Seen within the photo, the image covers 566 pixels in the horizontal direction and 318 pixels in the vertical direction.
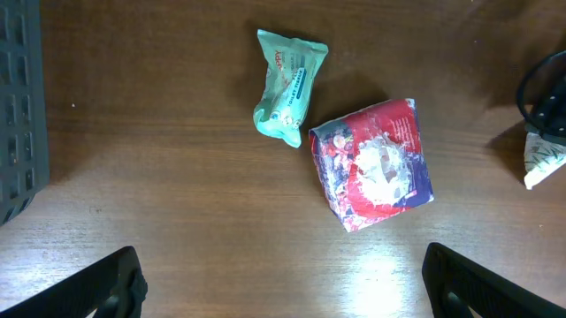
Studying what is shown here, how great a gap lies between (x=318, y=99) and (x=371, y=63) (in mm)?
82

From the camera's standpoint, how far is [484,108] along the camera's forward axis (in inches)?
15.57

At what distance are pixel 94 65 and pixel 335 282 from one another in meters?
0.417

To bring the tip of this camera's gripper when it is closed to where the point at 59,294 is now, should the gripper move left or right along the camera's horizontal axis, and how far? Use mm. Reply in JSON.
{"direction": "left", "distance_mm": 49}

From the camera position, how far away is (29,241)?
34.9 centimetres

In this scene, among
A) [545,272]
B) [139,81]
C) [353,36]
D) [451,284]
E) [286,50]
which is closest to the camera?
[451,284]

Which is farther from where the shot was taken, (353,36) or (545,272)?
(545,272)

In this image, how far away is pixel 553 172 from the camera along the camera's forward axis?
0.428 meters

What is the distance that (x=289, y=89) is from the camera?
1.021ft

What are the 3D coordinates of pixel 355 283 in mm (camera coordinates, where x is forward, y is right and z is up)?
(418, 106, -182)

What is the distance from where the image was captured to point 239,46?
34.1 centimetres

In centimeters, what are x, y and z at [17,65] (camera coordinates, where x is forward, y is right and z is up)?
(27.8, -26.0, 9.2)

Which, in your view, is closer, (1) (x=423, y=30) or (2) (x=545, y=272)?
(1) (x=423, y=30)

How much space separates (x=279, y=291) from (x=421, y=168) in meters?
0.253

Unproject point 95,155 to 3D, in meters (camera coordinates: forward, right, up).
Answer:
(0.342, -0.225, 0.005)

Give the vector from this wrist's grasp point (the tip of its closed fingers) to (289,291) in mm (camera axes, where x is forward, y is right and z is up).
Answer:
(311, 9, -153)

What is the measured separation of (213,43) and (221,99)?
0.213 feet

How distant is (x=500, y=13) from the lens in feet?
1.229

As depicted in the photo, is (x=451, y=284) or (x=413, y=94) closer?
(x=451, y=284)

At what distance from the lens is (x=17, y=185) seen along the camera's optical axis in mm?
281

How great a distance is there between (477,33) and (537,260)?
37.0 cm

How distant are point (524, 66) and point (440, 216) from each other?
0.779 feet

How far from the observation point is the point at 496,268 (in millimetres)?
447

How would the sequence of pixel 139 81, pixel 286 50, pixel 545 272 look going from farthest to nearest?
pixel 545 272, pixel 139 81, pixel 286 50

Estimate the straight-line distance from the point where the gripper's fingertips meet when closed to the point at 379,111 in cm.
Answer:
26.3

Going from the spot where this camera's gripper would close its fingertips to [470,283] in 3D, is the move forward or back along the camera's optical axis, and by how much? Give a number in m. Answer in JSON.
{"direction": "back", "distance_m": 0.023}

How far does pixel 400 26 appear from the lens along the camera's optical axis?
0.361 m
